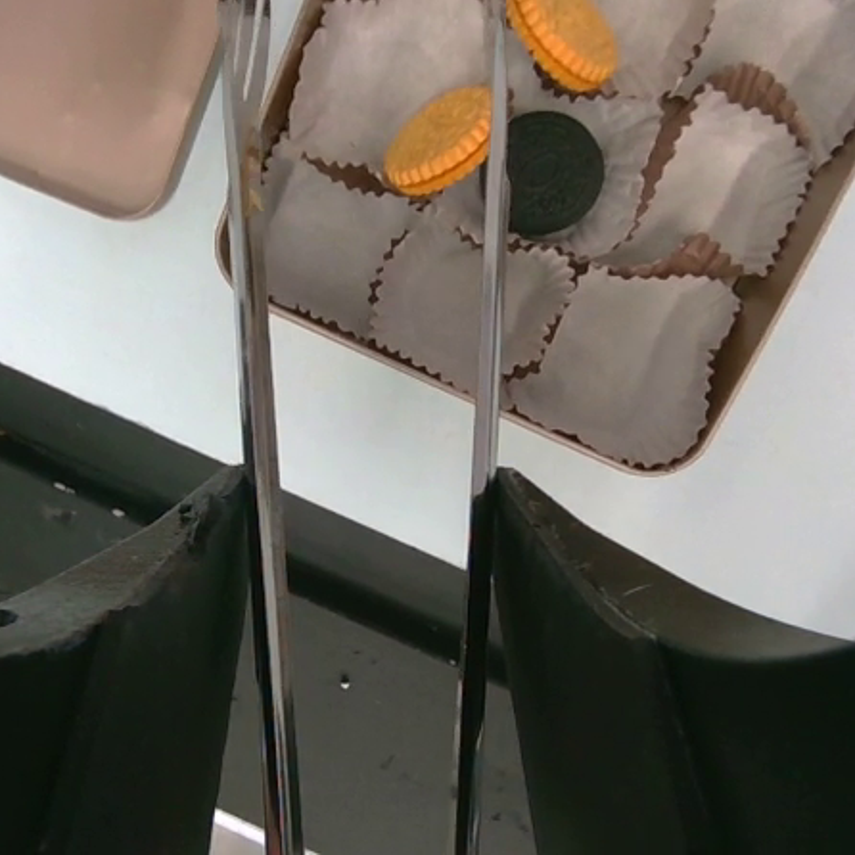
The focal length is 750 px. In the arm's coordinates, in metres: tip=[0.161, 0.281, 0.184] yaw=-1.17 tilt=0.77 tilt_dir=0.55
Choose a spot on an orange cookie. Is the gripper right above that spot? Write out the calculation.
Orange cookie: pixel (438, 146)
Where the gripper would land: (434, 389)
Offset right in the image ≈ 0.005 m
Offset up in the image ≈ 0.090 m
Image right, in the arm's axes = (cos(yaw), sin(yaw)) = (cos(-1.17), sin(-1.17)) = (0.390, -0.921)
Image up, in the arm's axes = (-sin(yaw), cos(yaw)) = (0.921, 0.390)
Move = offset right × image right + offset up × image up = 0.005 × (0.390, -0.921) + 0.090 × (0.921, 0.390) = (0.085, 0.030) m
Target = tip + move = (0.161, 0.281) + (0.085, 0.030) = (0.246, 0.311) m
Distance to move = √(0.085² + 0.030²) = 0.090 m
Lined up (within 0.02 m)? 0.090 ≥ 0.02, so no
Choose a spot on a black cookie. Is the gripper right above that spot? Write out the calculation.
Black cookie: pixel (556, 165)
Where the gripper would land: (434, 389)
Offset right in the image ≈ 0.047 m
Offset up in the image ≈ 0.087 m
Image right, in the arm's axes = (cos(yaw), sin(yaw)) = (cos(-1.17), sin(-1.17)) = (0.390, -0.921)
Image up, in the arm's axes = (-sin(yaw), cos(yaw)) = (0.921, 0.390)
Move = offset right × image right + offset up × image up = 0.047 × (0.390, -0.921) + 0.087 × (0.921, 0.390) = (0.098, -0.009) m
Target = tip + move = (0.161, 0.281) + (0.098, -0.009) = (0.259, 0.272) m
Distance to move = √(0.098² + (-0.009)²) = 0.098 m
Lined up (within 0.02 m)? 0.098 ≥ 0.02, so no
